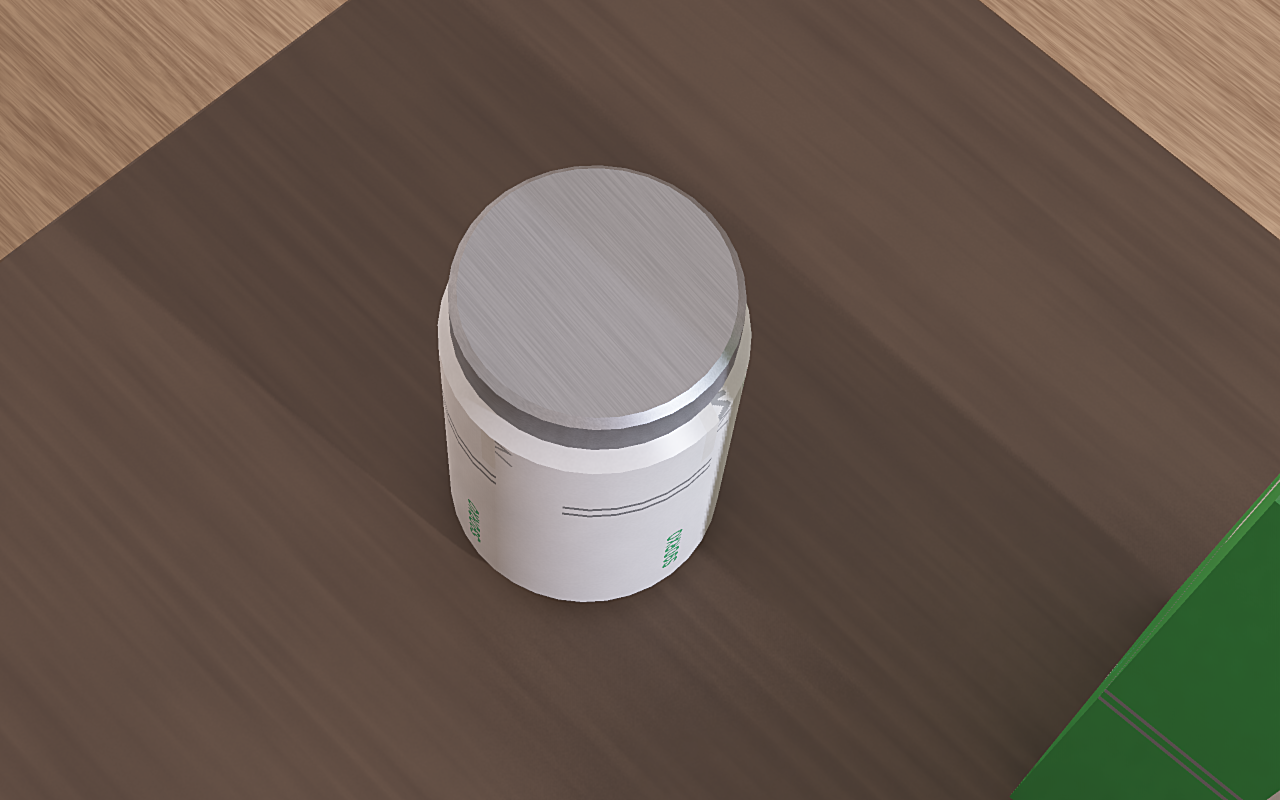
Relative to the camera, pixel [422, 361] is deeper than the jar @ [591, 379] by 0.126 m.
Relative to the camera, pixel [212, 43] is deeper than pixel [474, 352] by 1.203 m.
Relative to the camera, pixel [1163, 26] is deeper than pixel [1187, 780] by 1.264 m.
Relative to the camera, pixel [972, 342] is deeper than pixel [507, 343] by 0.135 m.
